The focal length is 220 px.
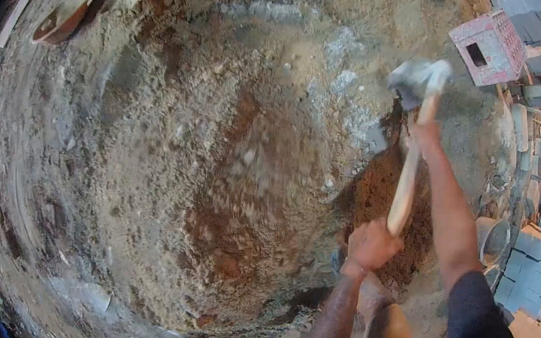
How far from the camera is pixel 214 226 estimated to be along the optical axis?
399 millimetres

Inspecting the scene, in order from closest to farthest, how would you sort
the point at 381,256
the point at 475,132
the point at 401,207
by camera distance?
the point at 381,256, the point at 401,207, the point at 475,132

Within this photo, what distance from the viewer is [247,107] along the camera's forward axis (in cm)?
60.8

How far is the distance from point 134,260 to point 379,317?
0.594 meters

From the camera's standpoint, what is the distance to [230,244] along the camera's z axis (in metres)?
0.392

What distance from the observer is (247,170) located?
49.8 cm

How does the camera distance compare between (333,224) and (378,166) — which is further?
(378,166)

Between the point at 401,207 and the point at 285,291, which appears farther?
the point at 285,291

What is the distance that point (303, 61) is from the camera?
709mm

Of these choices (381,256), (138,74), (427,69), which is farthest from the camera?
(138,74)

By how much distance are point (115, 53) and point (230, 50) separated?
0.403 m

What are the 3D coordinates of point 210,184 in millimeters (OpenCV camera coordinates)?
(-127, 31, 441)

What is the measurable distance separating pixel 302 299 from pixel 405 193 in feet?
2.200

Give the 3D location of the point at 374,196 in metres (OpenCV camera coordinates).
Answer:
(0.420, 0.107, 0.801)

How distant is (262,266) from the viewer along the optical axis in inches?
17.03

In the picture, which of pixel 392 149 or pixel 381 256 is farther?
pixel 392 149

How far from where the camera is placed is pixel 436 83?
17.18 inches

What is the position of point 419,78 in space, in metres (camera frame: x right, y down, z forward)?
(0.501, -0.323, 0.562)

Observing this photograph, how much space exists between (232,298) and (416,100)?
87.0 cm

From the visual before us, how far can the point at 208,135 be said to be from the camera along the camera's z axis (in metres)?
0.492

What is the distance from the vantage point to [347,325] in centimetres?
26.1

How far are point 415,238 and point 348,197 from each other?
57.6cm

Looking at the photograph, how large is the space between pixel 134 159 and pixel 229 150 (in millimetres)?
269
